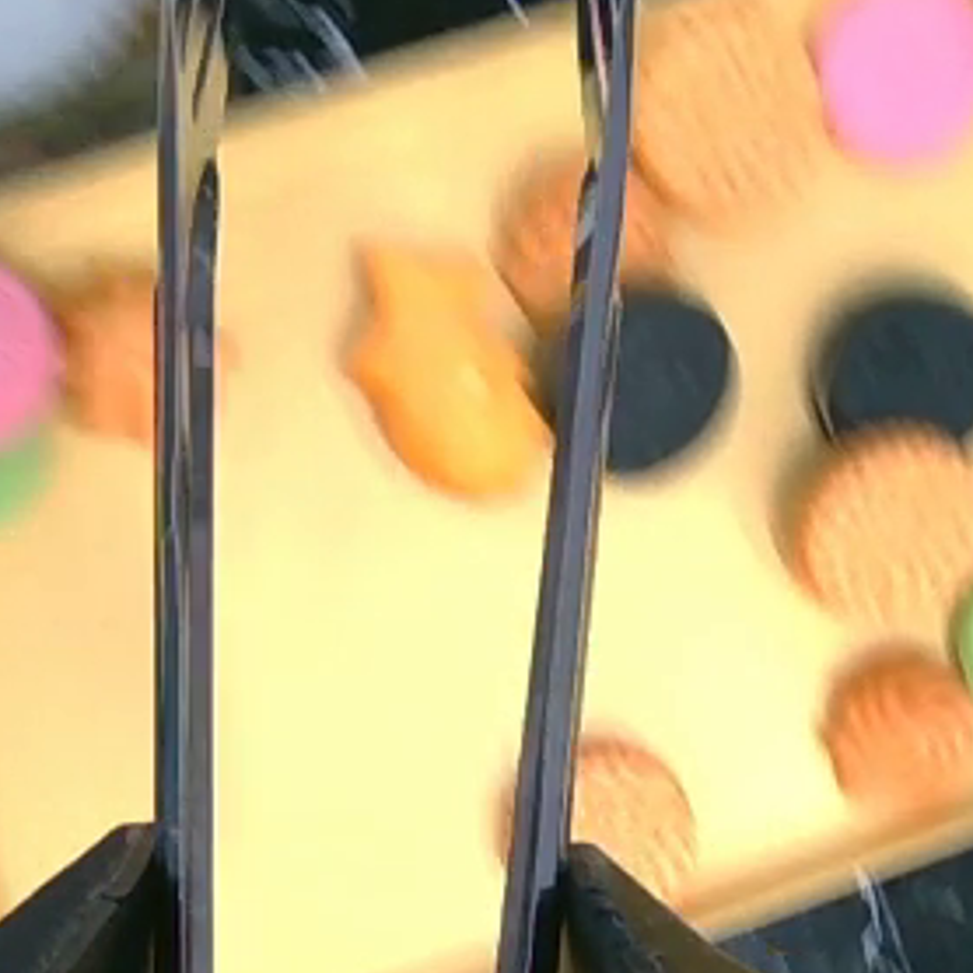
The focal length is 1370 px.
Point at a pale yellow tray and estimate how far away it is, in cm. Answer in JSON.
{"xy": [379, 596], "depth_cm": 33.5}
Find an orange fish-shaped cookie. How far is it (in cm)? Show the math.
Location: (439, 376)
Endpoints: (384, 246), (494, 495)
Apparent size = √((494 − 384)² + (495 − 246)²) = 272 px
True size ≈ 6.4 cm
Distance from the camera = focal length × true size ÷ apparent size = 1370 × 6.4 ÷ 272 = 32.2 cm
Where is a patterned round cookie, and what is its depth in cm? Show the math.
Location: (901, 712)
Endpoints: (901, 649), (901, 799)
Apparent size = 799 − 649 = 150 px
True size ≈ 3.9 cm
Distance from the camera = focal length × true size ÷ apparent size = 1370 × 3.9 ÷ 150 = 35.6 cm
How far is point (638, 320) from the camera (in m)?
0.312
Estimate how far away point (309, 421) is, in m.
0.326
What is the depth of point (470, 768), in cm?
34.4
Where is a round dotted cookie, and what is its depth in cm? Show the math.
Location: (890, 519)
Endpoints: (837, 613), (953, 438)
Apparent size = √((953 − 837)² + (613 − 438)²) = 210 px
True size ≈ 4.9 cm
Distance from the camera = focal length × true size ÷ apparent size = 1370 × 4.9 ÷ 210 = 32.0 cm
